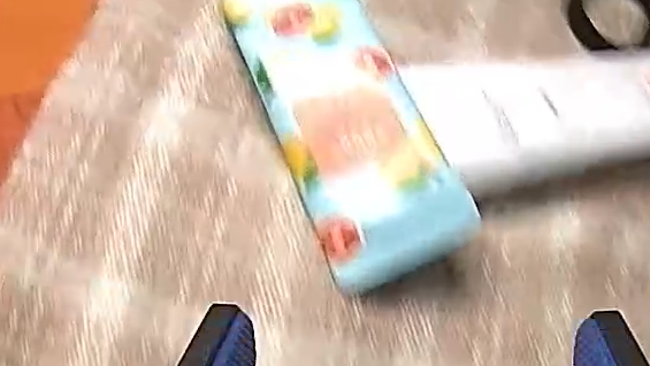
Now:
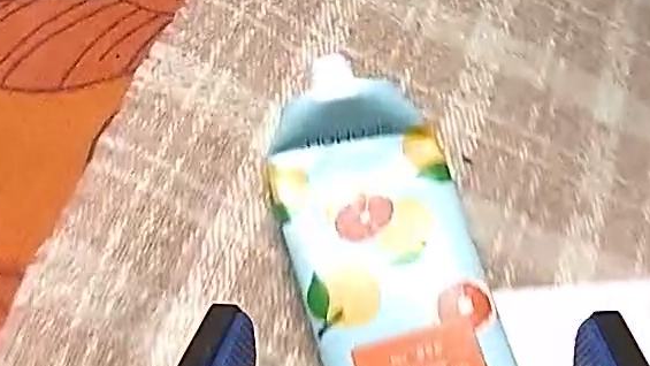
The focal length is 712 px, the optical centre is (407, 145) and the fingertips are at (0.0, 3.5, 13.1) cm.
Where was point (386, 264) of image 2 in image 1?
[312, 46]
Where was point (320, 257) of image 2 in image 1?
[262, 47]
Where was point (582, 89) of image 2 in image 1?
out of view
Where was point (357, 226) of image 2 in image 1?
[288, 27]
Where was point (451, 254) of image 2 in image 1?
[358, 36]
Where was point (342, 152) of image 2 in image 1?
out of view
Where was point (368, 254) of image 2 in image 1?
[298, 43]
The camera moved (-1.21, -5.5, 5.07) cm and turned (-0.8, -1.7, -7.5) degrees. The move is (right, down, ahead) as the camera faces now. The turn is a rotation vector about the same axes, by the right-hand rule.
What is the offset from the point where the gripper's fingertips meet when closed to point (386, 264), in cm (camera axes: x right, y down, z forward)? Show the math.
Match in image 1: (312, 46)
Lens distortion: small
With the camera's turn undone = (312, 46) rotated by (0.8, 1.7, 7.5) degrees = (348, 26)
Shift in y = 26 - 264 = -238 px
Pixels from centre = 26 - 145 = -119 px
Depth = (focal length · move down - pixels from centre · move ahead) / shift = (712 · (-5.5) - (-119) · 5.07) / (-238) = (-3916 - (-603.33)) / (-238) = -3312.67 / (-238) = 13.9 cm
Right of the camera = (x - centre x) · depth / focal length = (386 - 407) · 13.9 / 712 = -0.4 cm
Down from the camera = (y - centre y) · depth / focal length = (264 - 145) · 13.9 / 712 = 2.3 cm
From the fingertips = (right, down, depth) - fingertips = (-0.4, 2.3, 13.9) - (0.0, 3.5, 13.1) = (-0.4, -1.2, 0.8) cm
Between the fingers? maybe
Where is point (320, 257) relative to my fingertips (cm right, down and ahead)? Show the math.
Match in image 1: (262, 47)
Lens distortion: small
With the camera's turn undone = (262, 47) rotated by (0.8, 1.7, 7.5) degrees = (298, 21)
Shift in y = 21 - 257 = -236 px
Pixels from centre = 21 - 145 = -124 px
Depth = (focal length · move down - pixels from centre · move ahead) / shift = (712 · (-5.5) - (-124) · 5.07) / (-236) = (-3916 - (-628.68)) / (-236) = -3287.32 / (-236) = 13.9 cm
Right of the camera = (x - centre x) · depth / focal length = (320 - 407) · 13.9 / 712 = -1.7 cm
Down from the camera = (y - centre y) · depth / focal length = (257 - 145) · 13.9 / 712 = 2.2 cm
From the fingertips = (right, down, depth) - fingertips = (-1.7, 2.2, 13.9) - (0.0, 3.5, 13.1) = (-1.7, -1.3, 0.8) cm
Between the fingers? maybe
